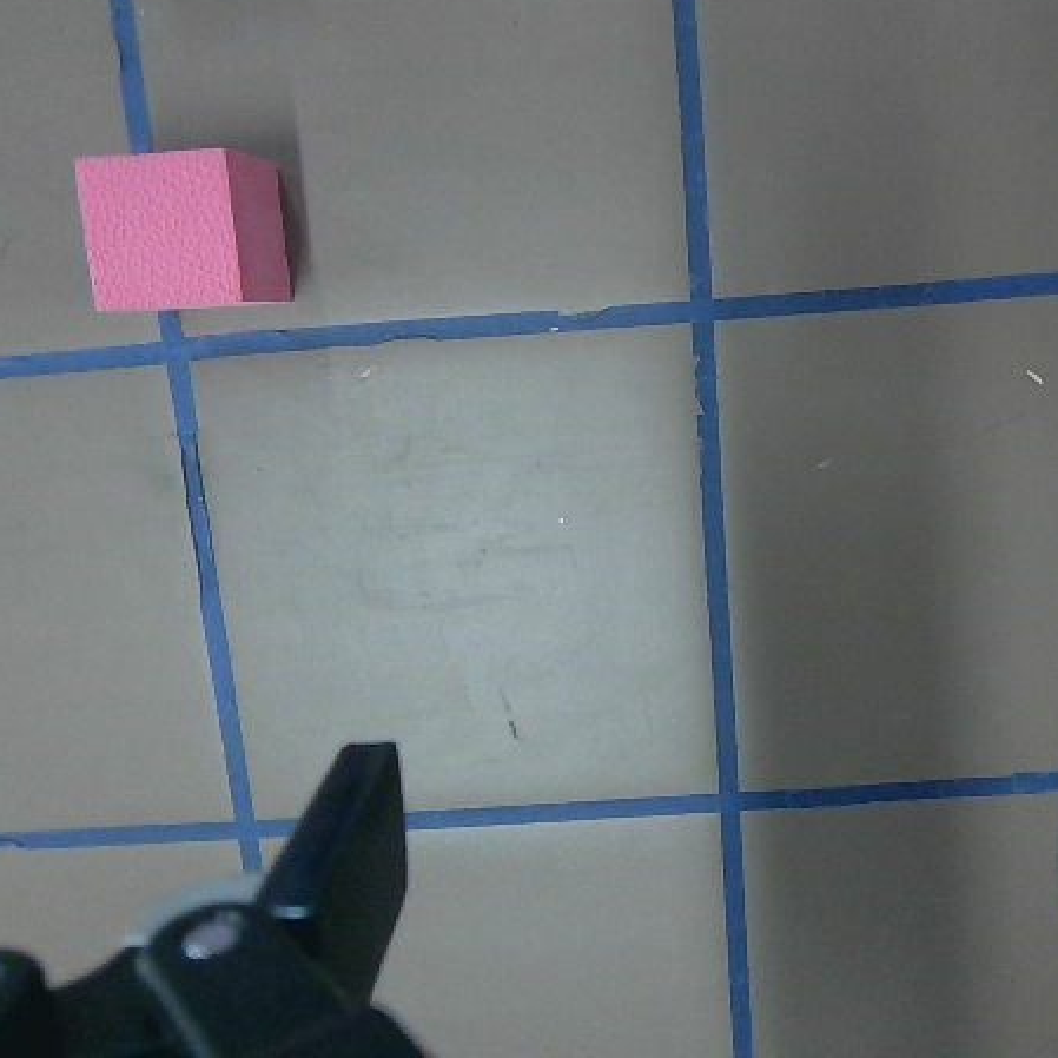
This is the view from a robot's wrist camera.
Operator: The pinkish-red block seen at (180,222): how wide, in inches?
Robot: 3.0
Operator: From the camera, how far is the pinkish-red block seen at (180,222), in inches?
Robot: 17.0
